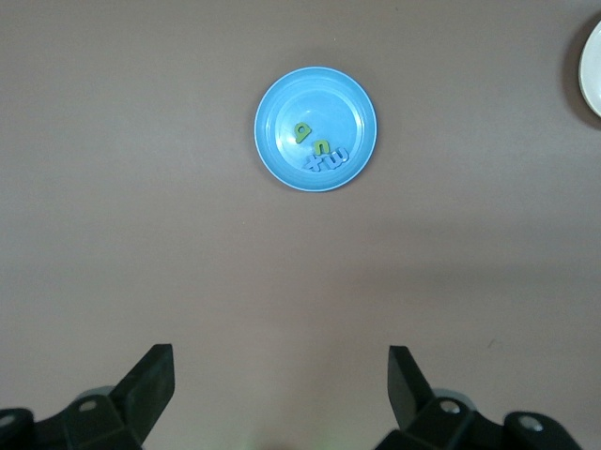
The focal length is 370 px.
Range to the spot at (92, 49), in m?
0.608 m

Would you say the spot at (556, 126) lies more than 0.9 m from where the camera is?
No

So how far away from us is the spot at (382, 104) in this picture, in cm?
60.7 cm

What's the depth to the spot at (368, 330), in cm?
66.3 cm

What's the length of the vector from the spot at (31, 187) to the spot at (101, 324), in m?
0.279 m

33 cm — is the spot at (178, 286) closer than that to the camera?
No

